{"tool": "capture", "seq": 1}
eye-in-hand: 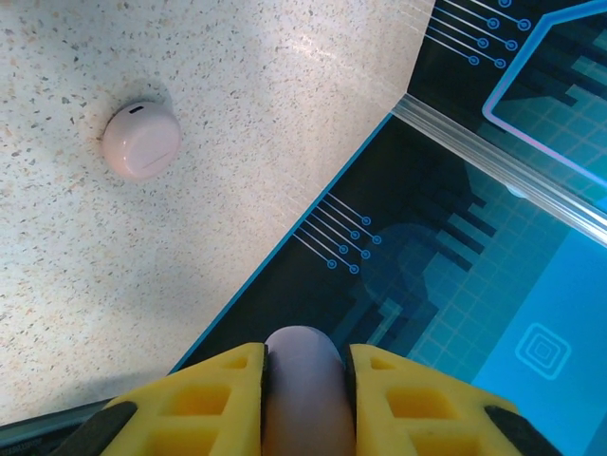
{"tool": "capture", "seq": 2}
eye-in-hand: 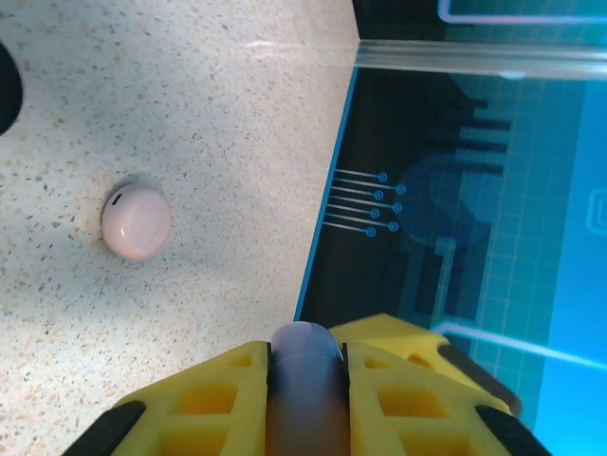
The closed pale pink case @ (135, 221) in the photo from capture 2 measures 4.4 cm across.
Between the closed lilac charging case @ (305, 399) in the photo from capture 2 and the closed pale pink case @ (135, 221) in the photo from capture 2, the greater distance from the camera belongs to the closed pale pink case.
